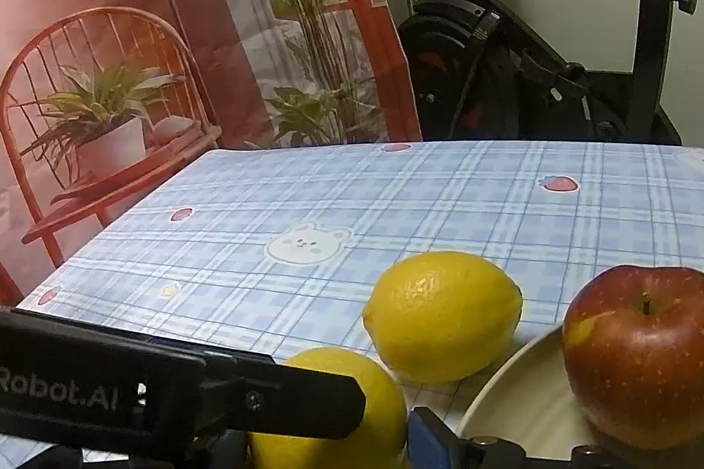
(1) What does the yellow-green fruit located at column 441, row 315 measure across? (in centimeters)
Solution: around 6.1 cm
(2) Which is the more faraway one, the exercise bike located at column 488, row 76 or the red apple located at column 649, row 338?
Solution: the exercise bike
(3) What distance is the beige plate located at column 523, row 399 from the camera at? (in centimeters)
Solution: around 15.9 cm
